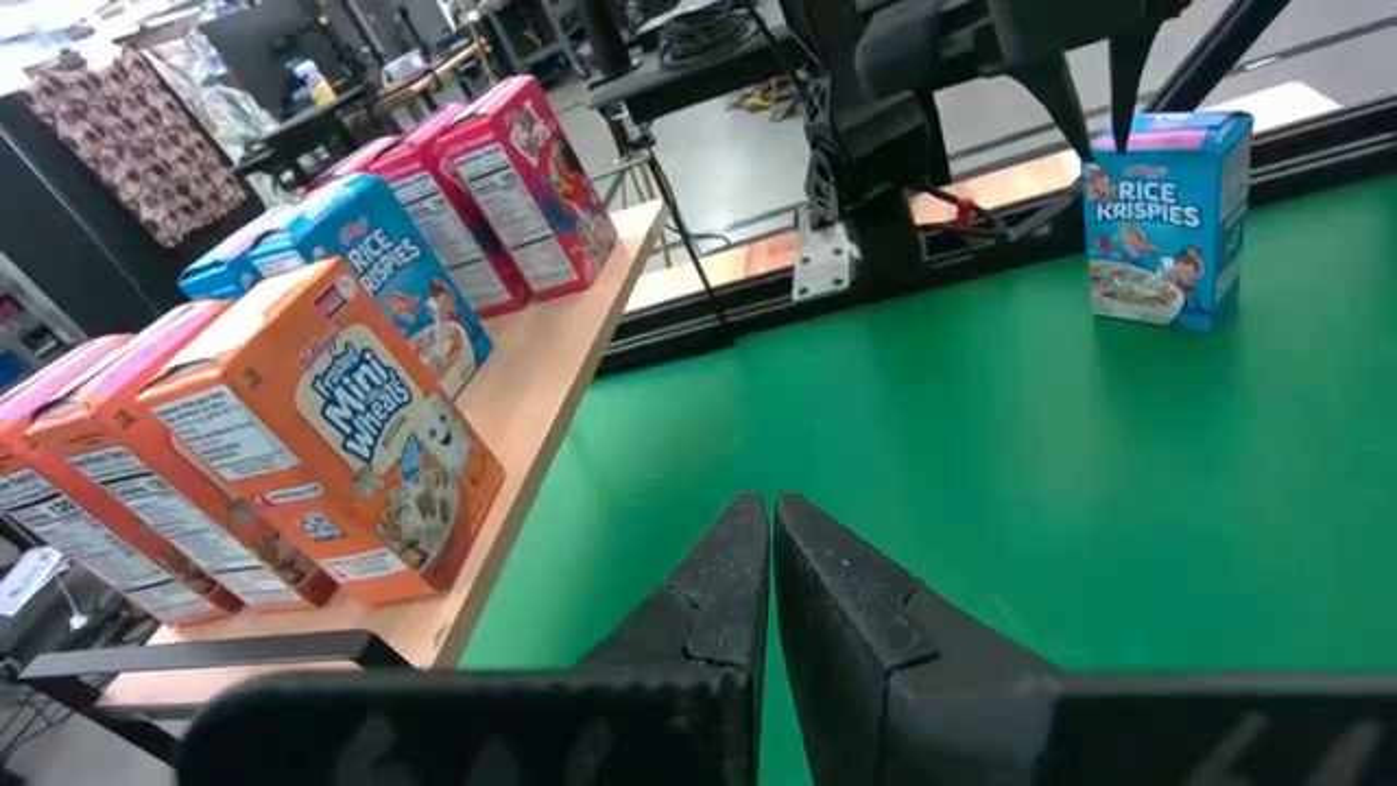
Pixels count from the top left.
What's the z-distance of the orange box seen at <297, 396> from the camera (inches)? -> Approximately 9.4 inches.
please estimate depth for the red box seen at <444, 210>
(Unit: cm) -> Somewhere near 43.8 centimetres.
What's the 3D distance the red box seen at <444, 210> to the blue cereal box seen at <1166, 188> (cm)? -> I get 42.2 centimetres.
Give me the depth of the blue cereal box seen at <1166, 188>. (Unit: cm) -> Close to 39.0 centimetres.
